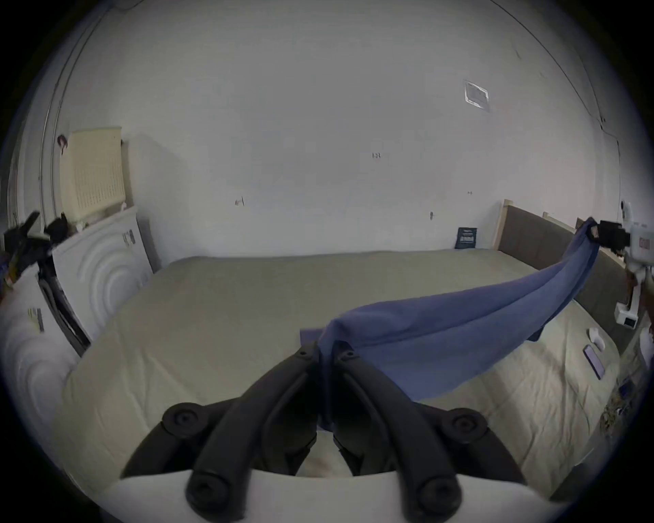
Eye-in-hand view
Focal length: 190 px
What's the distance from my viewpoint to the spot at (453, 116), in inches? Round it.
27in
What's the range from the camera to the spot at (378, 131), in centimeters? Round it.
73cm
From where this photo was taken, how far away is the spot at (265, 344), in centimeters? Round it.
41cm
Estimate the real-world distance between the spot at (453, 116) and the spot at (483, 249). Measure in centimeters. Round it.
83cm
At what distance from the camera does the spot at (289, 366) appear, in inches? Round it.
3in
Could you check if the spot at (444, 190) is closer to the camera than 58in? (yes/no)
yes
